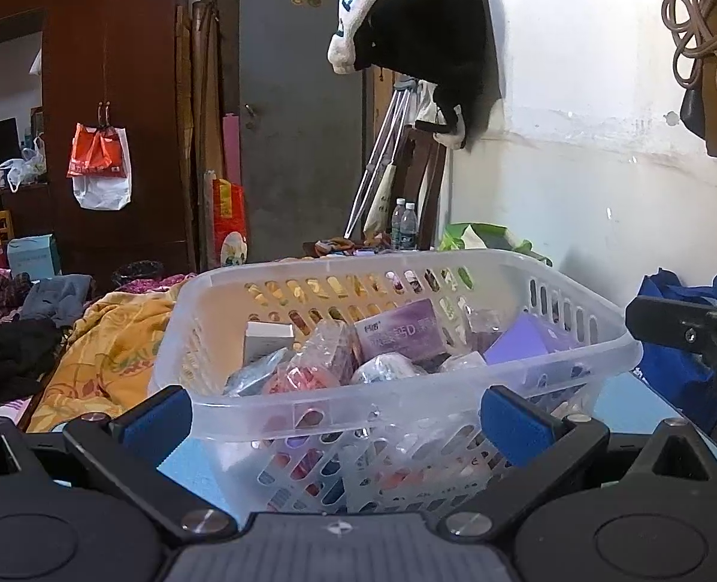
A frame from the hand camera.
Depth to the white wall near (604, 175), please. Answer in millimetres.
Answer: around 856 millimetres
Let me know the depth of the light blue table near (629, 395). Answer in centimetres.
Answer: around 38.4 centimetres
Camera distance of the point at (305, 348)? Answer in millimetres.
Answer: around 288 millimetres
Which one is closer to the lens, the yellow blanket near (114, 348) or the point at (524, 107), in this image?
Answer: the yellow blanket near (114, 348)
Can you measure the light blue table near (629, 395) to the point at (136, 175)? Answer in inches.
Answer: around 91.8 inches
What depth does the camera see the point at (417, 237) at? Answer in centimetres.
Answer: around 165.0 centimetres
